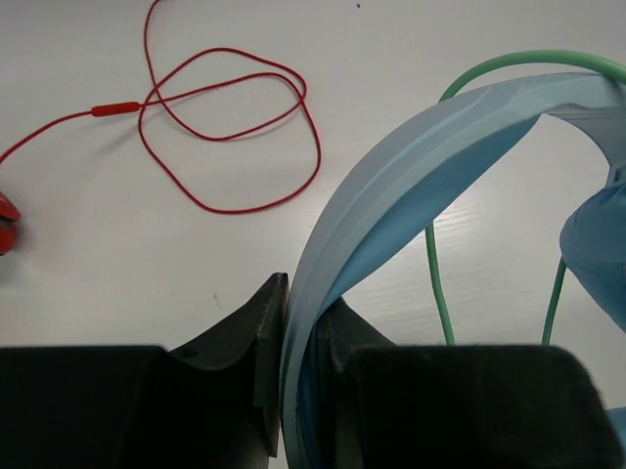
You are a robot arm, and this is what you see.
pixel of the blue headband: (421,156)
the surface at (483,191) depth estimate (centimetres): 34.2
